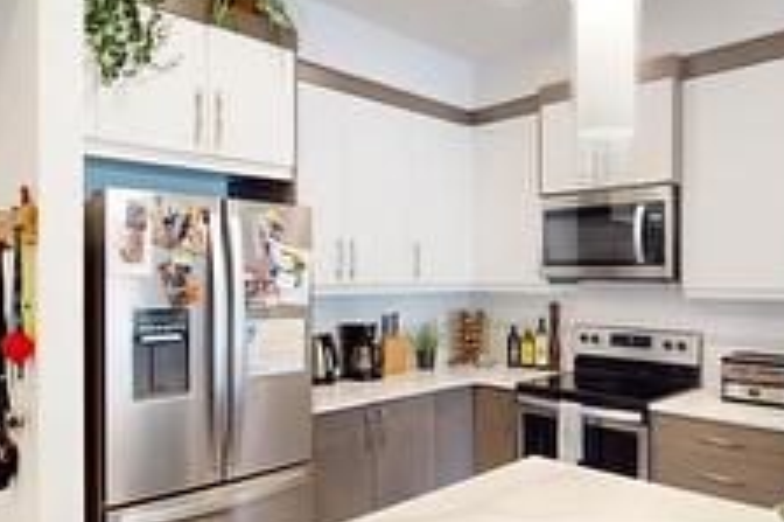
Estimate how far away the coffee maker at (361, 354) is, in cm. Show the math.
Edge pixels: (359, 321), (359, 380)
Real size ≈ 30.4 cm
Size in pixels = 380 - 321 = 59 px
Focal length ≈ 720 px
Distance from the camera = focal length · real size / size in pixels = 720 · 30.4 / 59 = 371.0 cm
